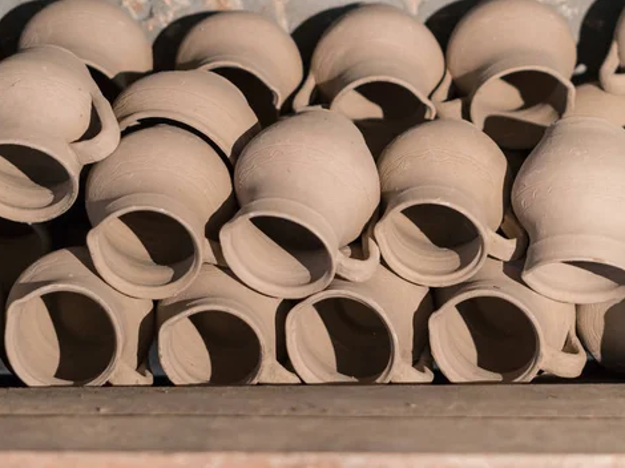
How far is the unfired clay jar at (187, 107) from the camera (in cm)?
133.3
